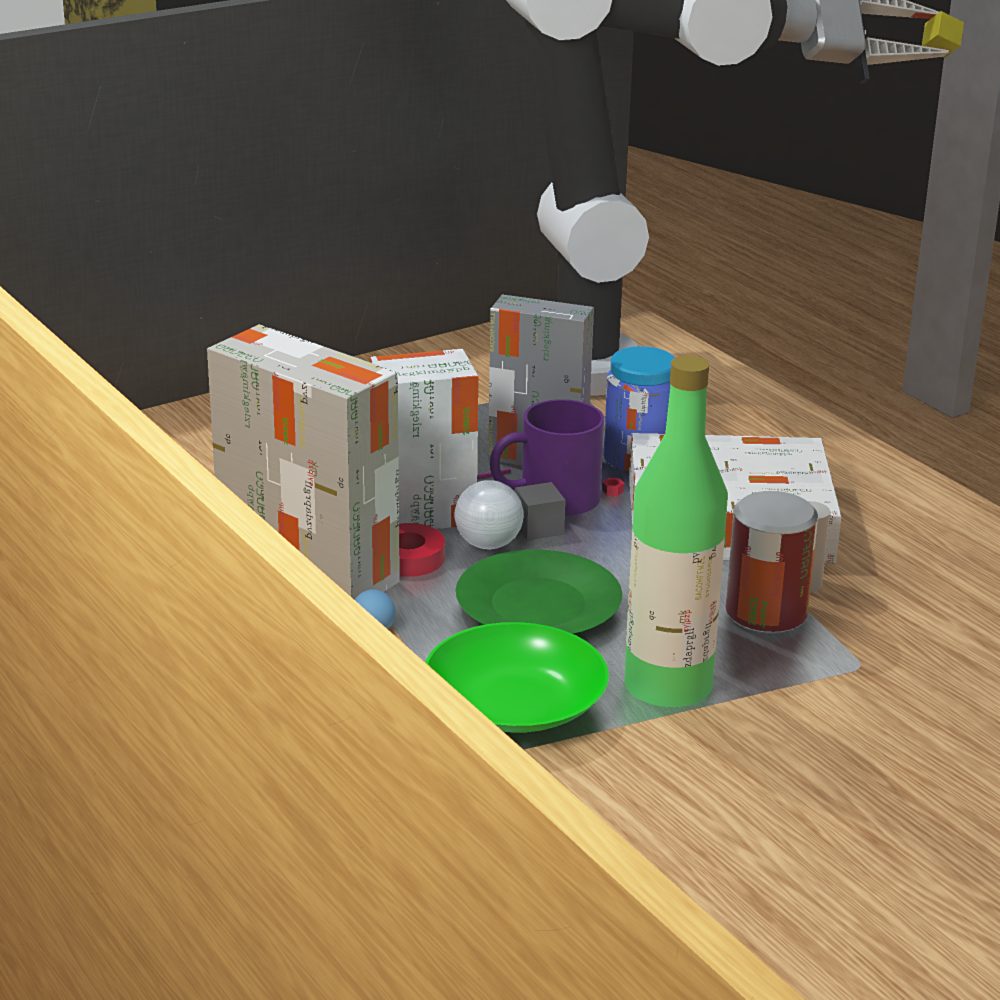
> How far does the plate at (x=539, y=590) lie from the point of view of this shot?
roughly 1.84 meters
> Along the viewing direction, how far away is the cube at (x=943, y=32)?
roughly 2.18 meters
> Which is more close to camera, point (x=592, y=299) or the box at (x=311, y=450)?
the box at (x=311, y=450)
> Need the closer of point (x=606, y=191) and point (x=766, y=590) to the camera.
point (x=766, y=590)
> please estimate depth for point (x=417, y=330)
roughly 2.33 meters
> what depth is point (x=219, y=68) at
roughly 2.05 meters
> For this image, determine the depth of point (x=549, y=516).
roughly 1.93 meters
